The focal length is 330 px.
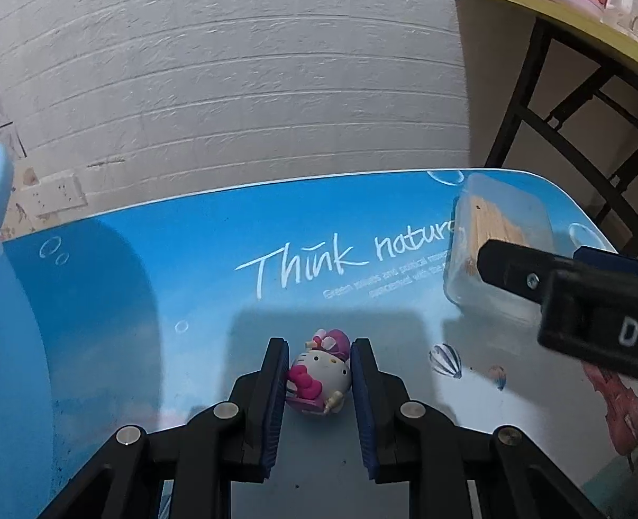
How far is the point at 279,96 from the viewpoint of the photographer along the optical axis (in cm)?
56.6

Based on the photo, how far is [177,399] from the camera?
11.8cm

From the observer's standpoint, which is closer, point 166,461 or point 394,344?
point 166,461

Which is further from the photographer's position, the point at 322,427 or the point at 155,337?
the point at 155,337

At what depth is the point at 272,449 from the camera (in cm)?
7.4

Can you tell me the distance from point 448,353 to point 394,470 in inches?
3.50

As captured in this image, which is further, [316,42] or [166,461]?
[316,42]

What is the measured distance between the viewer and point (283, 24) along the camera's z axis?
0.456m

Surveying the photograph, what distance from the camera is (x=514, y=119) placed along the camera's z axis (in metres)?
0.565

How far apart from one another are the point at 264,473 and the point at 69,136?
0.713 metres

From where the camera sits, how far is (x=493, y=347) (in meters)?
0.143

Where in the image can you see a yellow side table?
(558, 10)

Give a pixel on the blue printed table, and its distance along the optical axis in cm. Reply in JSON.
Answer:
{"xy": [135, 276], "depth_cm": 15.9}

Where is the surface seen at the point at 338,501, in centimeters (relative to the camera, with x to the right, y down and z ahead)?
(0.7, 8.9, 9.5)

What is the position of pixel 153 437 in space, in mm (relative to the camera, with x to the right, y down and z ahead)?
(-44, 47, 69)

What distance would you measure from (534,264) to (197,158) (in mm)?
653

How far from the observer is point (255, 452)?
2.63 inches

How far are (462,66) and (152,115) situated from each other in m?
0.651

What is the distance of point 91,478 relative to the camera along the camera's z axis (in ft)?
0.150
